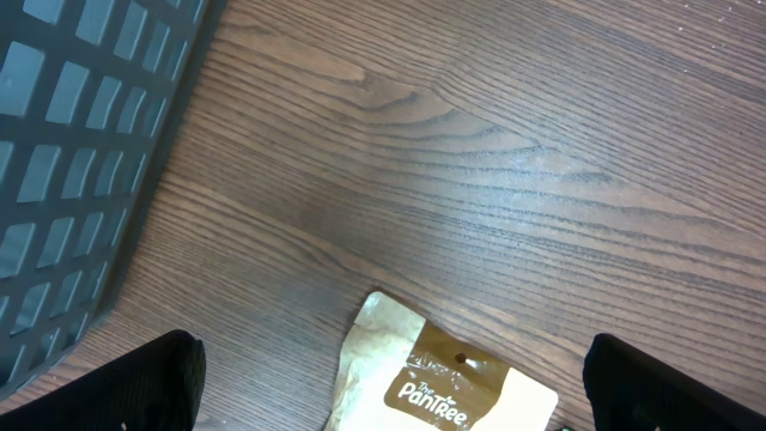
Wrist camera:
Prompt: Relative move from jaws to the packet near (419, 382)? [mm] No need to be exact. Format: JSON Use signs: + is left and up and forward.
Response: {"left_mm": -23, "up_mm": -144, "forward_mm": 115}

